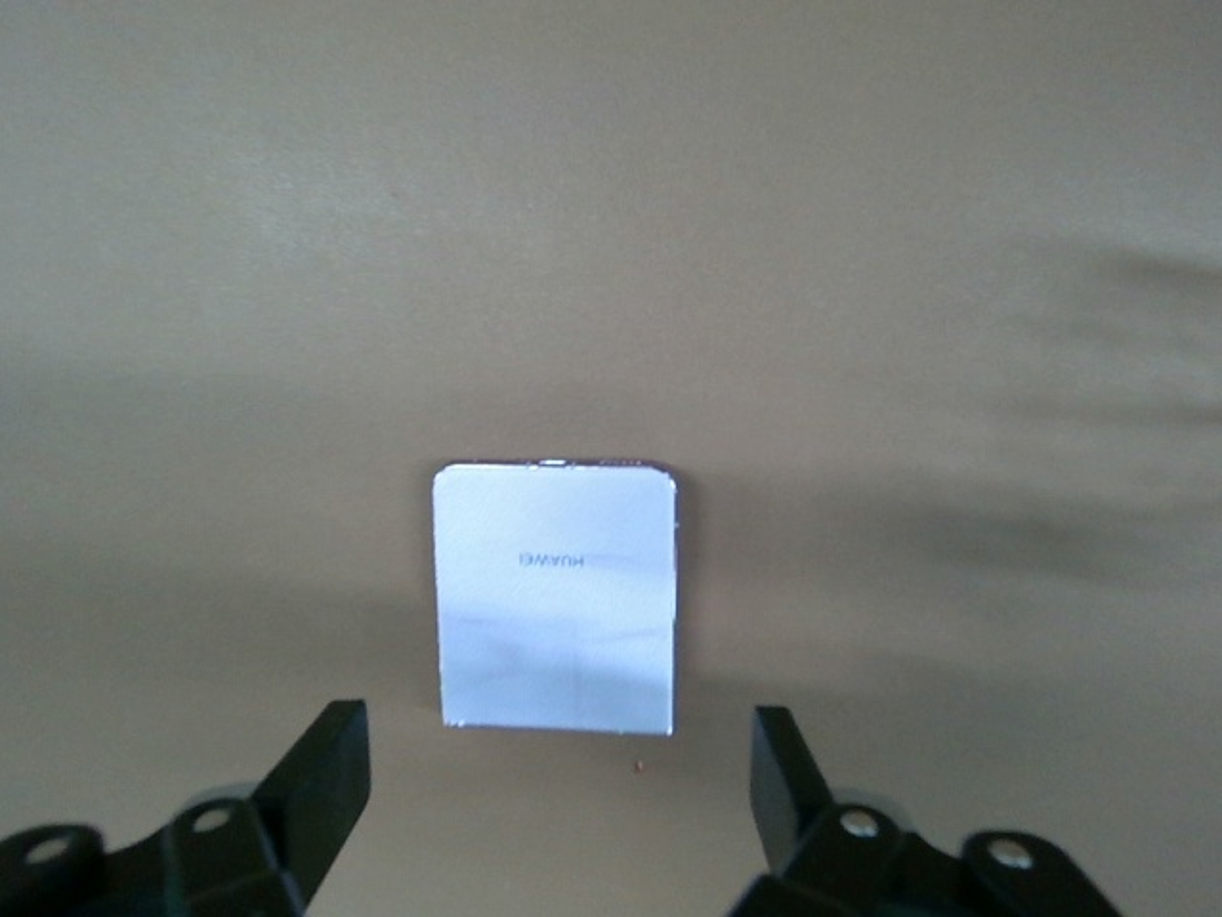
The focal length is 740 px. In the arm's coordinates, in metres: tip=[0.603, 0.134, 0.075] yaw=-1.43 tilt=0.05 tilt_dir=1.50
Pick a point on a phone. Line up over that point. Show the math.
Phone: pixel (554, 549)
Where the gripper would land: (589, 631)
Offset right in the picture: about -0.010 m
Offset up in the picture: about 0.026 m
Picture right, in the arm's axes = (cos(yaw), sin(yaw)) = (cos(-1.43), sin(-1.43)) = (0.140, -0.990)
Picture up, in the arm's axes = (-sin(yaw), cos(yaw)) = (0.990, 0.140)
Move = offset right * picture right + offset up * picture up = -0.010 * (0.140, -0.990) + 0.026 * (0.990, 0.140) = (0.024, 0.014) m
Target = tip + move = (0.603, 0.134) + (0.024, 0.014) = (0.627, 0.148) m
Distance to move = sqrt(0.024^2 + 0.014^2) = 0.028 m
Lined up to begin with (within 0.02 m)? 0.028 >= 0.02, so no
